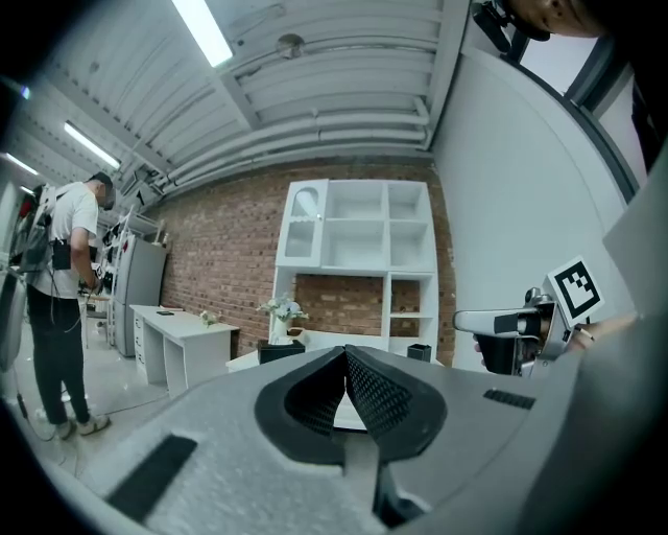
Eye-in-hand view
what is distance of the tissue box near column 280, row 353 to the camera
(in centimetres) The camera is 60.1 cm from the tissue box near column 280, row 353.
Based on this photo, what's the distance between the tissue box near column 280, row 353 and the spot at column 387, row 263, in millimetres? They're about 714 mm apart.
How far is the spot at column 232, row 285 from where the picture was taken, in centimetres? It's roughly 132.4 cm from the lens.
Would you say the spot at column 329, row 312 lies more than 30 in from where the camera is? Yep.
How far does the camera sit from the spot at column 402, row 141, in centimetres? The camera is 119.6 cm from the spot at column 402, row 141.
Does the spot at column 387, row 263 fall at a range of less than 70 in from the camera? Yep.
